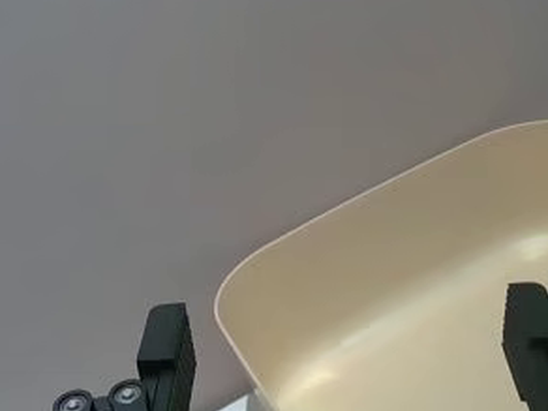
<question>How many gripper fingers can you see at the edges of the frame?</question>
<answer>Two gripper fingers are visible.</answer>
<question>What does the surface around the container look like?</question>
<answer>It's a plain, smooth grey surface.</answer>
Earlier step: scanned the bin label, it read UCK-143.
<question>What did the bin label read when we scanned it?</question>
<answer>The bin label read UCK-143.</answer>
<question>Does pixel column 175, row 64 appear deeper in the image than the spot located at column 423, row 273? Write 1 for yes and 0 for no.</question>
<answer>0</answer>
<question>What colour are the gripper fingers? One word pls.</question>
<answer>Black</answer>
